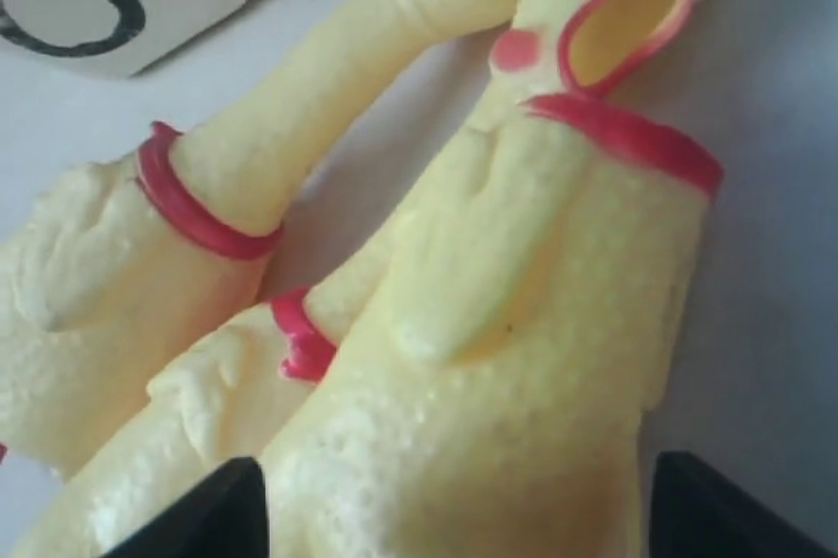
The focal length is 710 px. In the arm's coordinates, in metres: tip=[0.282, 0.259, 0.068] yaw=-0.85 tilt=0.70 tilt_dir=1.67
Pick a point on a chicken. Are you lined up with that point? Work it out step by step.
Chicken: at (146, 248)
Where the gripper would land if it went straight down: (479, 495)
Offset right in the image ≈ -0.132 m
Offset up in the image ≈ 0.053 m
Image right, in the arm's axes = (cos(yaw), sin(yaw)) = (cos(-0.85), sin(-0.85)) = (0.660, -0.751)
Image up, in the arm's axes = (-sin(yaw), cos(yaw)) = (0.751, 0.660)
Move = offset right × image right + offset up × image up = -0.132 × (0.660, -0.751) + 0.053 × (0.751, 0.660) = (-0.047, 0.134) m
Goal = tip + move = (0.282, 0.259) + (-0.047, 0.134) = (0.235, 0.393) m
Distance to move = √((-0.047)² + 0.134²) = 0.142 m
Lined up (within 0.02 m)? 0.142 ≥ 0.02, so no
